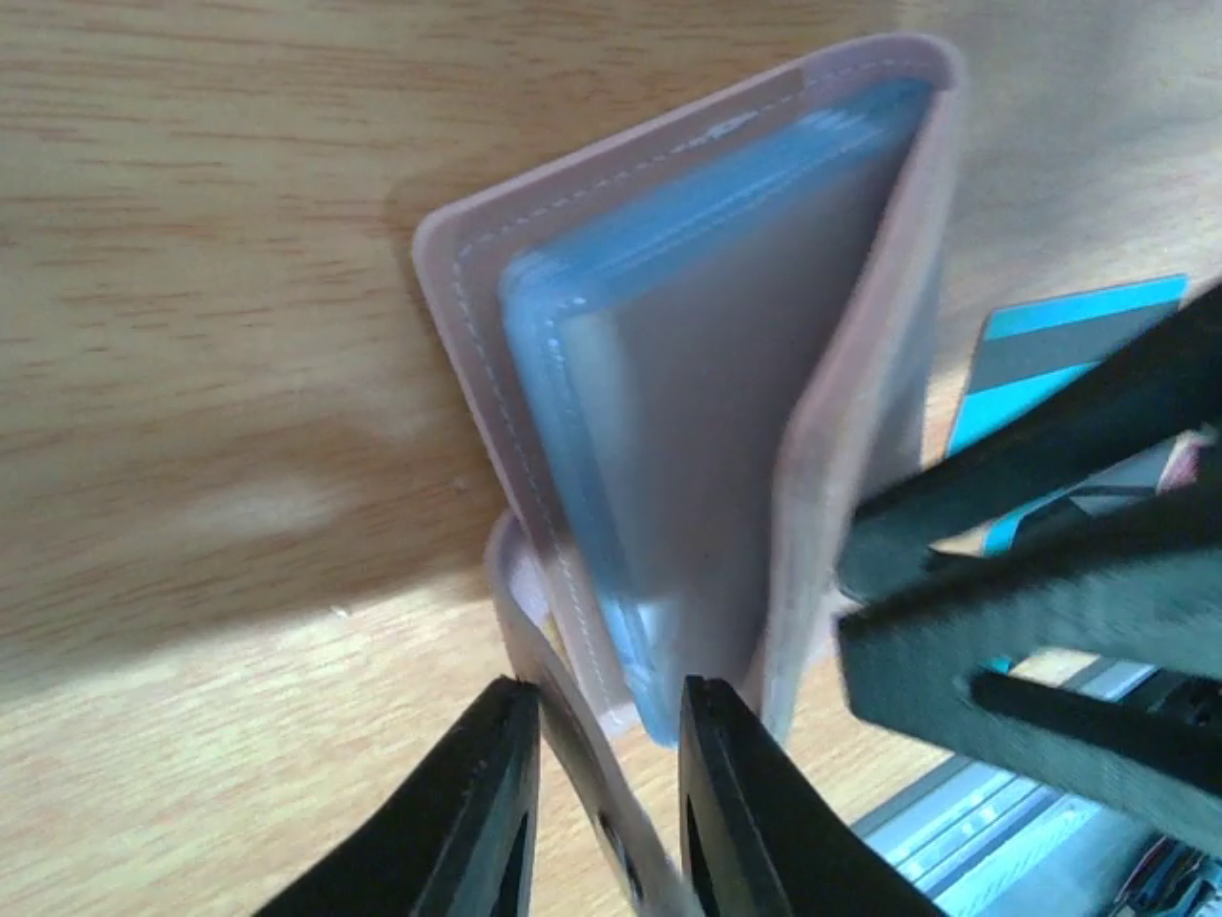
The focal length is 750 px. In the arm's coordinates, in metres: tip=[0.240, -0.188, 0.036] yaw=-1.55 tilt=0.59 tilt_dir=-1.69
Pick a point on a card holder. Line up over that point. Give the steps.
Card holder: at (795, 306)
Where the gripper would land: (524, 609)
Gap right in the image: about 0.040 m
Gap up in the image: about 0.043 m
Image right, in the arm's axes = (cos(yaw), sin(yaw)) = (cos(-1.55), sin(-1.55)) = (0.021, -1.000)
Image up, in the arm's axes = (-sin(yaw), cos(yaw)) = (1.000, 0.021)
Move = gap right * image right + gap up * image up = 0.040 * (0.021, -1.000) + 0.043 * (1.000, 0.021) = (0.044, -0.039) m
New position = tip + move = (0.240, -0.188) + (0.044, -0.039) = (0.284, -0.227) m
Length of the move = sqrt(0.044^2 + (-0.039)^2) = 0.059 m
Lined up before moving (within 0.02 m)? 0.059 >= 0.02, so no
